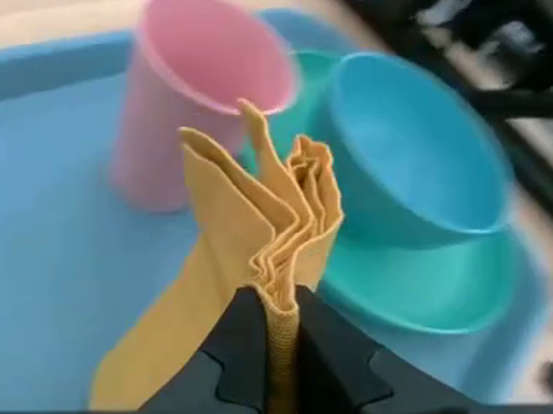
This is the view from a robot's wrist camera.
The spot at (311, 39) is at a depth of 48 centimeters.
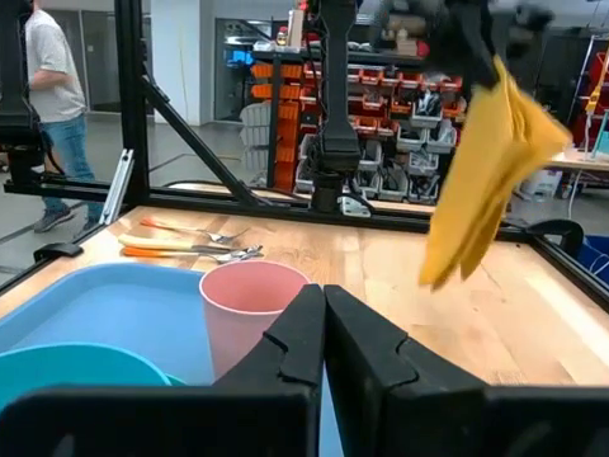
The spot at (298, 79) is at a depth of 271 centimeters.
